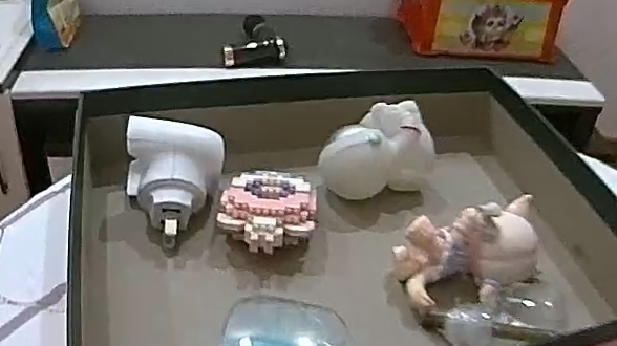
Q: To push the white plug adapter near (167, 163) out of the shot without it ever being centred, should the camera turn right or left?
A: right
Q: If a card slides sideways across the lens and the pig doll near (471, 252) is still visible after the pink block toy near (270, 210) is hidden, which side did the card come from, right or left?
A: left
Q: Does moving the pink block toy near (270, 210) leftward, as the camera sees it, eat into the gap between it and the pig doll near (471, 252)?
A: no
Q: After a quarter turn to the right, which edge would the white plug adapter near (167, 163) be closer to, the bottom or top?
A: top
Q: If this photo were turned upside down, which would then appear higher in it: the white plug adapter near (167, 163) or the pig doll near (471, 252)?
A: the pig doll
